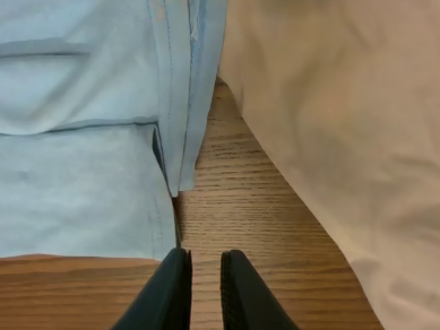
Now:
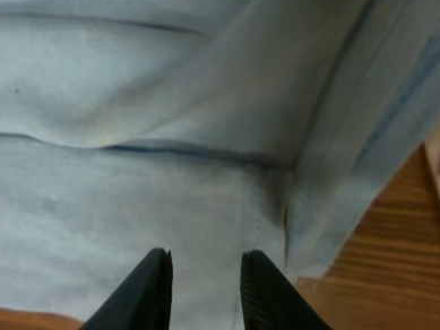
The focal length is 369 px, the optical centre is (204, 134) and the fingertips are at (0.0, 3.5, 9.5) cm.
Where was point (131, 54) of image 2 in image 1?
[52, 72]
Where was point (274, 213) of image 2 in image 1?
[151, 150]
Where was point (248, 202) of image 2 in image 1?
[136, 147]
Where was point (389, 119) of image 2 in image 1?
[194, 85]
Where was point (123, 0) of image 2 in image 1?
[43, 40]
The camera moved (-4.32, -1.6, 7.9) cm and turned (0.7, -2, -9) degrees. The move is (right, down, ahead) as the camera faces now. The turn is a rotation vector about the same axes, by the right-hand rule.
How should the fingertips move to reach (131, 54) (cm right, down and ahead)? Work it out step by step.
Same point in image 1: (52, 72)
Lens distortion: small
Corrected for the turn = (52, 72) rotated by (-0.7, 2, 9) degrees = (78, 56)
Parallax in x = 78 - 131 = -53 px
Pixels from centre = 78 - 204 = -126 px
Depth = (focal length * move right - pixels from centre * move ahead) / parallax = (369 * (-4.32) - (-126) * 7.9) / (-53) = (-1594.08 - (-995.4)) / (-53) = -598.68 / (-53) = 11.3 cm
Right of the camera = (x - centre x) * depth / focal length = (131 - 204) * 11.3 / 369 = -2.2 cm
Down from the camera = (y - centre y) * depth / focal length = (54 - 134) * 11.3 / 369 = -2.4 cm
Offset = (right, down, depth) - fingertips = (-2.2, -2.4, 11.3) - (0.0, 3.5, 9.5) = (-2.2, -5.9, 1.8) cm
Between the fingers? no
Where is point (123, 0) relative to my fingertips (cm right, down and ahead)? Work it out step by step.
Same point in image 1: (43, 40)
Lens distortion: small
Corrected for the turn = (43, 40) rotated by (-0.7, 2, 9) degrees = (75, 23)
Parallax in x = 75 - 123 = -48 px
Pixels from centre = 75 - 204 = -129 px
Depth = (focal length * move right - pixels from centre * move ahead) / parallax = (369 * (-4.32) - (-129) * 7.9) / (-48) = (-1594.08 - (-1019.1)) / (-48) = -574.98 / (-48) = 12.0 cm
Right of the camera = (x - centre x) * depth / focal length = (123 - 204) * 12.0 / 369 = -2.6 cm
Down from the camera = (y - centre y) * depth / focal length = (0 - 134) * 12.0 / 369 = -4.4 cm
Offset = (right, down, depth) - fingertips = (-2.6, -4.4, 12.0) - (0.0, 3.5, 9.5) = (-2.6, -7.9, 2.5) cm
Between the fingers? no
